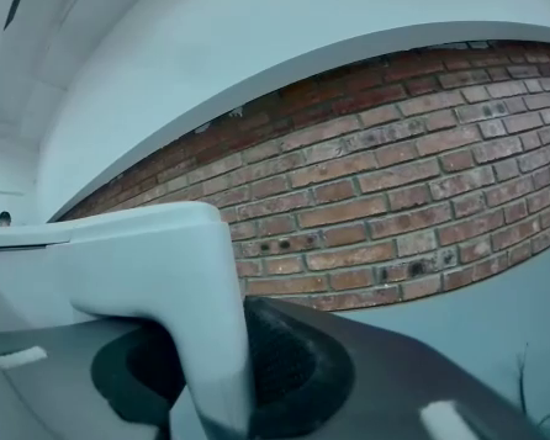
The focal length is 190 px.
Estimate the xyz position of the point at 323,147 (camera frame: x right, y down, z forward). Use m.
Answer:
(0.143, -0.202, 0.511)

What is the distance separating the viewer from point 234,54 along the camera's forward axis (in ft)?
1.416

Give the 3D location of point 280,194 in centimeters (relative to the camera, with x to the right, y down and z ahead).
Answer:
(1.7, -7.6, 54.9)

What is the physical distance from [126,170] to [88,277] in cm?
104.4

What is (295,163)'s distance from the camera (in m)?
0.534

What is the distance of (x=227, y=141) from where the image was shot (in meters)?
0.595

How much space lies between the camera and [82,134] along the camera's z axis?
748 millimetres

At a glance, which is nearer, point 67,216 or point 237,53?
point 237,53

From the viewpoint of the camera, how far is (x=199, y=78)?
46.8 centimetres

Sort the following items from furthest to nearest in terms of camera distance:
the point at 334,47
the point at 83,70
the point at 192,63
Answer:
1. the point at 83,70
2. the point at 192,63
3. the point at 334,47

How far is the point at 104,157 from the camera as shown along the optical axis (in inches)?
24.74

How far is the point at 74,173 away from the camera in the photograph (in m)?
0.758

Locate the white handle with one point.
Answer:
[206,306]

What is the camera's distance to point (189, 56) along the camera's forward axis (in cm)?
48.1

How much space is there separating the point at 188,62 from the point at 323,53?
467 millimetres

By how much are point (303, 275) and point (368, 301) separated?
0.615ft

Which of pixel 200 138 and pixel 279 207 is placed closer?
pixel 279 207

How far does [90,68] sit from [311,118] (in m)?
2.042
